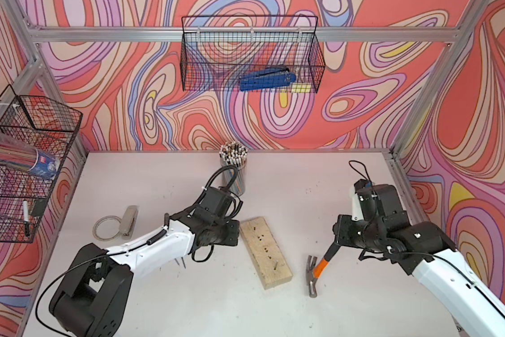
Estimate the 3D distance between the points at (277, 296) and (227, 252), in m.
0.186
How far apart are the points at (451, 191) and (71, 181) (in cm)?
125.1
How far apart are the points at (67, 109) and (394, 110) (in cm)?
104.2
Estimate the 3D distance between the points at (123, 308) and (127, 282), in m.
0.053
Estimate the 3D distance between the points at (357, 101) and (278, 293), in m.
0.690
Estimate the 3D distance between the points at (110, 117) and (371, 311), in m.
1.028
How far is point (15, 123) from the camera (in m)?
0.822
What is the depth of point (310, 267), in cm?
89.6
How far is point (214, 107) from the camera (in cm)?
113.2
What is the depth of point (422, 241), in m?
0.520
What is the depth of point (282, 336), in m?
0.824
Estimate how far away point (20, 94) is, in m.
0.836
